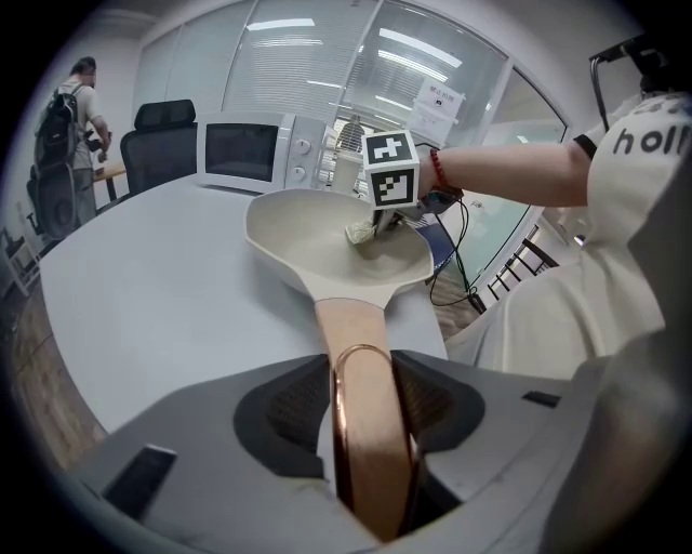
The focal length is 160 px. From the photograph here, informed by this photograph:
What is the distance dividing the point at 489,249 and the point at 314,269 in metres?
1.96

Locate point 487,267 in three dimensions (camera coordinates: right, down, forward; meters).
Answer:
(1.427, -0.061, 1.487)

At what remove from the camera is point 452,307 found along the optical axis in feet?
4.87

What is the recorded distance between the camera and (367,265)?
318 mm

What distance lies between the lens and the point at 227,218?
325mm

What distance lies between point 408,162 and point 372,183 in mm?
49

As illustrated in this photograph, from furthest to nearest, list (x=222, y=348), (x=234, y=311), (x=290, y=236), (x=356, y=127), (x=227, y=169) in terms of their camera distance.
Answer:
1. (x=356, y=127)
2. (x=227, y=169)
3. (x=290, y=236)
4. (x=234, y=311)
5. (x=222, y=348)

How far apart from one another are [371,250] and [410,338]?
0.19 metres

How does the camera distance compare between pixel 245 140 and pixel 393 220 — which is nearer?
pixel 393 220

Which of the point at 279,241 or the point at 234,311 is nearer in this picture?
the point at 234,311

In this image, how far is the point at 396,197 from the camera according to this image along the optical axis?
202 mm

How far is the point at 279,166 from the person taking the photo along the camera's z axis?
0.39 metres

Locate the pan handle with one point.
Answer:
(351, 335)

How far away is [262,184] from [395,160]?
44.8 cm

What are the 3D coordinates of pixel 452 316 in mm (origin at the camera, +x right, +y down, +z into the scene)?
(927, 413, 1399)

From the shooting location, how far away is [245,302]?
19.7 cm

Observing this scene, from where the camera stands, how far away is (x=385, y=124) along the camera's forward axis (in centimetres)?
92.7

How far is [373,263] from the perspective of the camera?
0.32m
